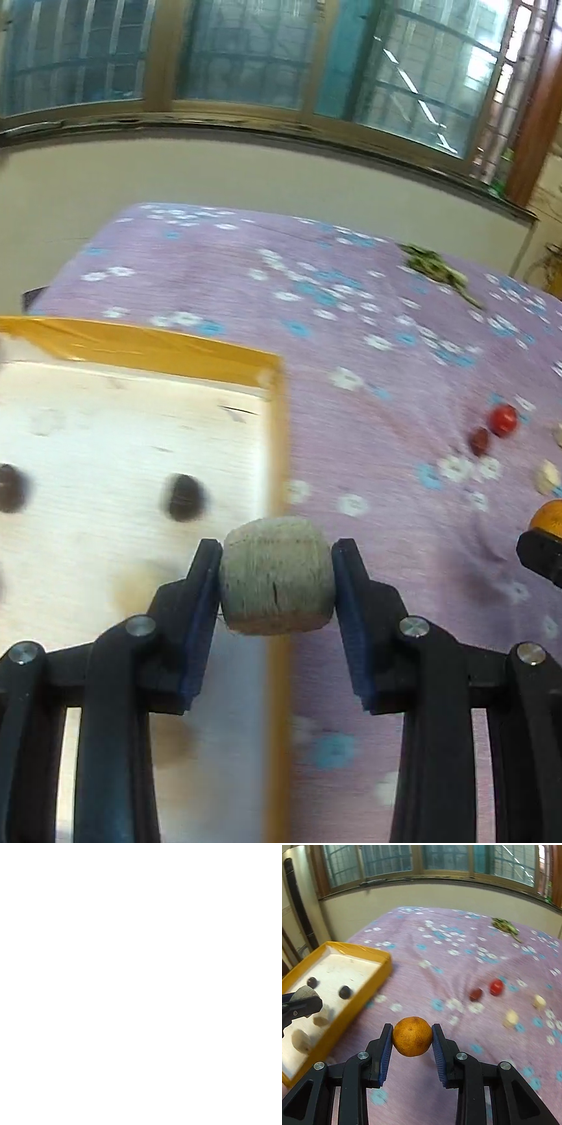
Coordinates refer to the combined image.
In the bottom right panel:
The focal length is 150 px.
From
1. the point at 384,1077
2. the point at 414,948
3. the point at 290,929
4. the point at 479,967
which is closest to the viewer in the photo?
the point at 384,1077

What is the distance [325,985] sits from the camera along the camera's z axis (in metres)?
0.285

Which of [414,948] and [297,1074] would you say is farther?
[414,948]

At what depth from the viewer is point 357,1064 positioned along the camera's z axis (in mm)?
63

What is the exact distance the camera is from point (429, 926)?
1.511ft

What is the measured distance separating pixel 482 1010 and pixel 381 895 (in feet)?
4.769

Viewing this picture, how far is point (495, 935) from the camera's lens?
42.4 centimetres

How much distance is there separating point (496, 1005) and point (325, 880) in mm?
2218

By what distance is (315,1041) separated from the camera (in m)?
0.191

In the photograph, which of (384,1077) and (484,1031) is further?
(484,1031)

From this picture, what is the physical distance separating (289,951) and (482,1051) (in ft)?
6.997

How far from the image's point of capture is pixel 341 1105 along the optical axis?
0.036 metres

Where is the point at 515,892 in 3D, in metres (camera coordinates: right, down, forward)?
(0.766, -0.744, 0.842)

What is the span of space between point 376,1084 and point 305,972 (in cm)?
38.9

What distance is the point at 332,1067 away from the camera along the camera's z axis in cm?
6.1

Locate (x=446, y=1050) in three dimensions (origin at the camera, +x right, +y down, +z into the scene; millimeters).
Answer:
(15, 38, 80)

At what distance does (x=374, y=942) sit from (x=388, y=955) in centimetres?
15.7

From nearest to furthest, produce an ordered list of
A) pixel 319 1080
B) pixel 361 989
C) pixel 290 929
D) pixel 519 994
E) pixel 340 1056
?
pixel 319 1080 < pixel 340 1056 < pixel 361 989 < pixel 519 994 < pixel 290 929

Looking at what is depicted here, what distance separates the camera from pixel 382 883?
1.140 m

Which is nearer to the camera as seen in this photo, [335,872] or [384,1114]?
[384,1114]

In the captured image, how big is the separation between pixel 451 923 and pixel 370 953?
32.1 cm

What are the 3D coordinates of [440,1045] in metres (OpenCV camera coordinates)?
(0.012, 0.037, 0.086)

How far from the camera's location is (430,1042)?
0.333ft
